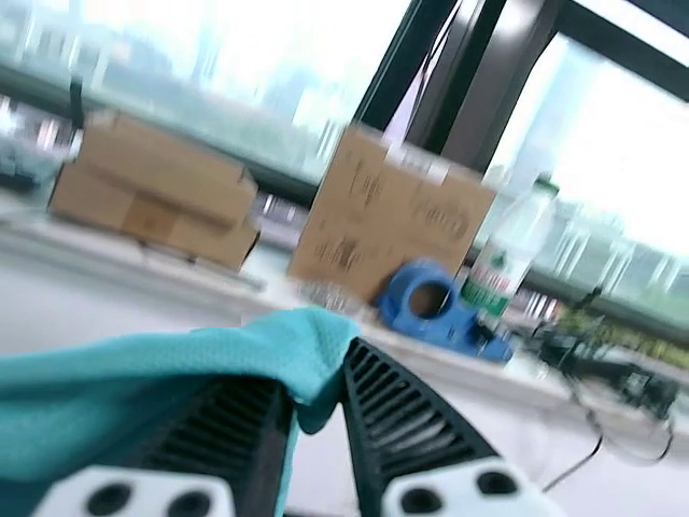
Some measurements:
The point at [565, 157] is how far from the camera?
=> 92.4 centimetres.
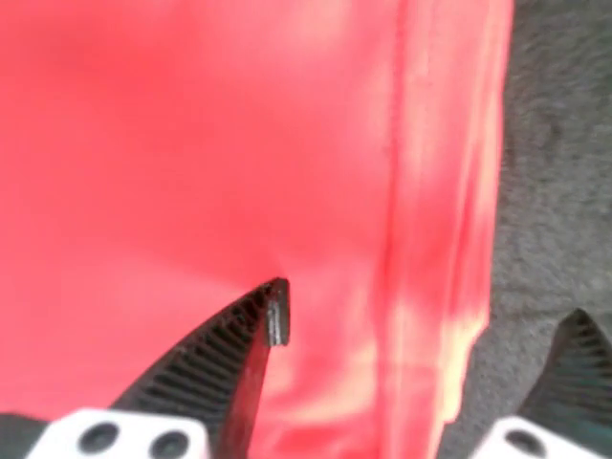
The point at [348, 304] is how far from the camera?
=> 14.6 centimetres.
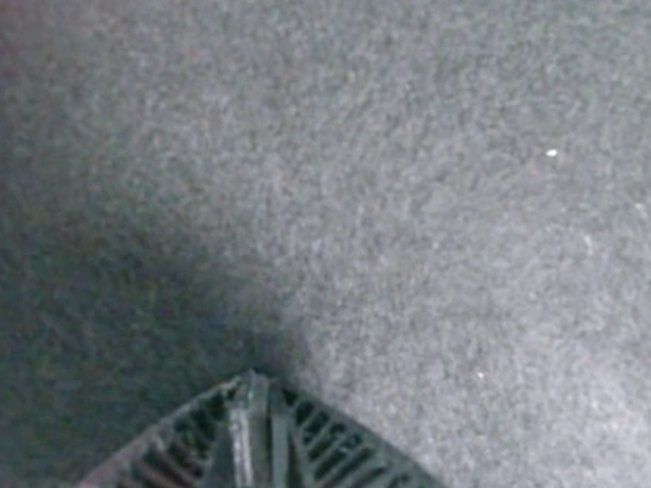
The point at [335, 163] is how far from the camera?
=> 13.6 centimetres.
